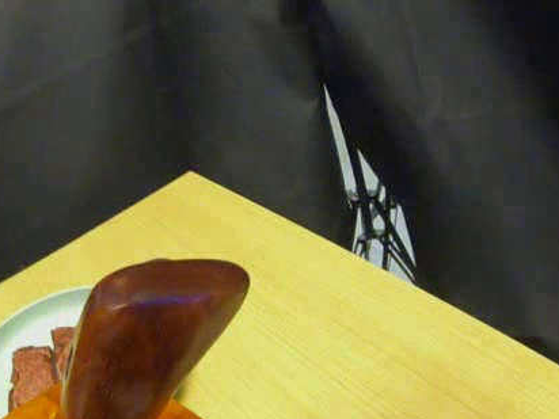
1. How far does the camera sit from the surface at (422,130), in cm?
61.8 cm
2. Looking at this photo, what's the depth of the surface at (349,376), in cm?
29.2 cm
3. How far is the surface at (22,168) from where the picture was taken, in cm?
50.1 cm
